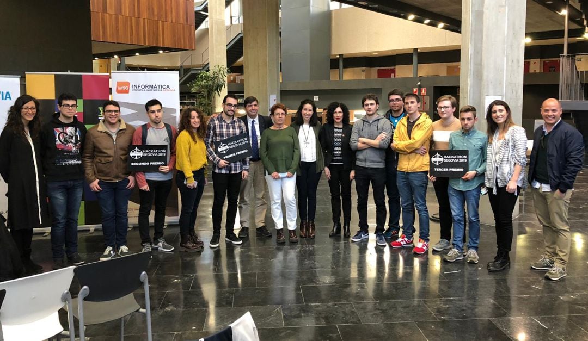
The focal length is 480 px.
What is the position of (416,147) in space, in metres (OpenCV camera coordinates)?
(1.33, -0.25, 5.18)

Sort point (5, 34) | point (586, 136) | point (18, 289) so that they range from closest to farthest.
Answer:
point (18, 289)
point (5, 34)
point (586, 136)

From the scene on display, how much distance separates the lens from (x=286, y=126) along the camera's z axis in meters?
5.82

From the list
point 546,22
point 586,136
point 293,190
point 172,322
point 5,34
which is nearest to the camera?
point 172,322

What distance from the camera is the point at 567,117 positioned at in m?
16.1

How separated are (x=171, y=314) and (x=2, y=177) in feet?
8.06

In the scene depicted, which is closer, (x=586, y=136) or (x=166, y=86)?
(x=166, y=86)

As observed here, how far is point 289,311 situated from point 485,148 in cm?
262

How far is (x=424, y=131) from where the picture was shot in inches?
204

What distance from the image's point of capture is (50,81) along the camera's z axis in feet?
19.7

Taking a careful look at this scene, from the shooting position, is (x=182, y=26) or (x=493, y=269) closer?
(x=493, y=269)

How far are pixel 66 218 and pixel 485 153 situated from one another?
4.43 metres

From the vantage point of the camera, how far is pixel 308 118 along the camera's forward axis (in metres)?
5.80

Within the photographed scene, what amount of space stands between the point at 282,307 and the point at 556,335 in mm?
2023

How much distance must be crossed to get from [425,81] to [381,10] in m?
4.64

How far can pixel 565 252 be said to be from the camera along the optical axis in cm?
461

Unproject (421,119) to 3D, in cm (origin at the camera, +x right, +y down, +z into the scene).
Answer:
(140, -55, 523)

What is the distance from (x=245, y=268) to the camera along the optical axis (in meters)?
4.96

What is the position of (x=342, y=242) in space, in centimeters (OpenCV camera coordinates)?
(59, 89, 588)

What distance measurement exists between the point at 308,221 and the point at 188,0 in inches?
581

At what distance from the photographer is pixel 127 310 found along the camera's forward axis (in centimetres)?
291

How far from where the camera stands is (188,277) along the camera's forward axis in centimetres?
471

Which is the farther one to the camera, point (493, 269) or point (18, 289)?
point (493, 269)
